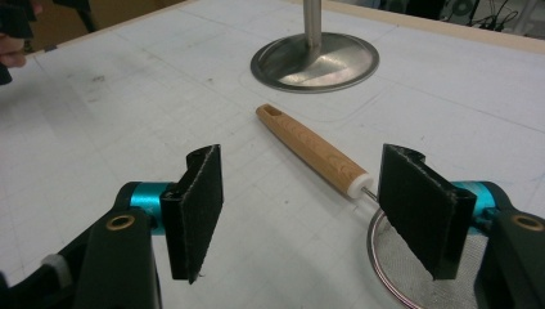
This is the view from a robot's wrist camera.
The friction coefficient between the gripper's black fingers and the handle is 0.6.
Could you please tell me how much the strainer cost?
Sorry, the photo can't show that.
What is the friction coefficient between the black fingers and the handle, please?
The friction coefficient is 0.6.
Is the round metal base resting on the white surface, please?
Yes, it is.
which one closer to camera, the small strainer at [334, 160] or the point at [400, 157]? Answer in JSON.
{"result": "point at [400, 157]"}
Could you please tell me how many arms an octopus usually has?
Eight arms.
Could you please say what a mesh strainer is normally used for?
It is normally used to separate solids from liquids or to sift dry ingredients.
